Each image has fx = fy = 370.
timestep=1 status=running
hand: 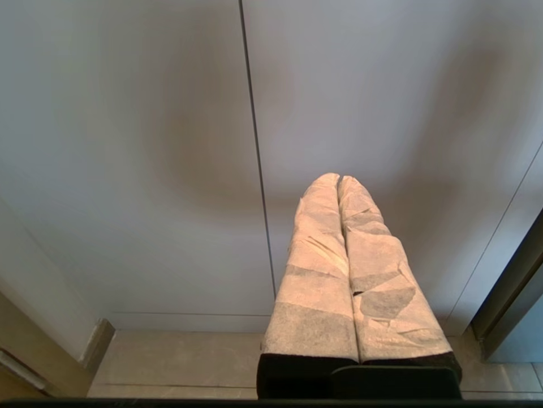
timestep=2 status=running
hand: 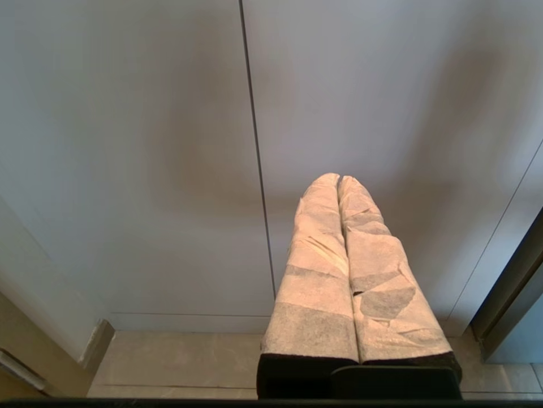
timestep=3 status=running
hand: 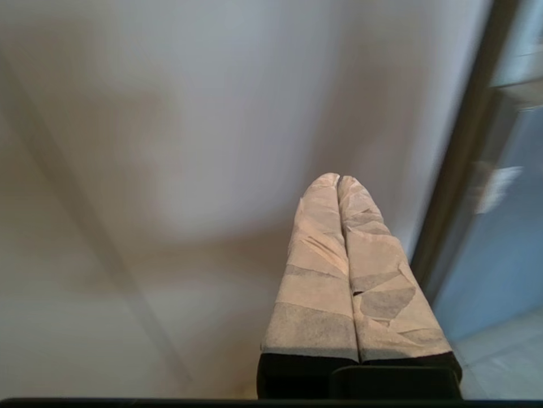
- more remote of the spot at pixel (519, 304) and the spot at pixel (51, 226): spot at pixel (519, 304)
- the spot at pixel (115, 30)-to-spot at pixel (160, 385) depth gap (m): 0.50
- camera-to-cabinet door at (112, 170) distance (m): 0.45
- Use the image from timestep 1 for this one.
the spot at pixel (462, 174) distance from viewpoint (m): 0.62
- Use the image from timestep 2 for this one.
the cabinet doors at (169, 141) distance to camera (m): 0.62
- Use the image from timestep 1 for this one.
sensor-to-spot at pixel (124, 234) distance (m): 0.79
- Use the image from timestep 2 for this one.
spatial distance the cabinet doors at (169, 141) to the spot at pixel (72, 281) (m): 0.52
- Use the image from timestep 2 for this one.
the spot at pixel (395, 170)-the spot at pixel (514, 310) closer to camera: spot at pixel (395, 170)
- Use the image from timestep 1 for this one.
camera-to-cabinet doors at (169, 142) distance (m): 0.62
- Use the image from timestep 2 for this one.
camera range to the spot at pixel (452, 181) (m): 0.64
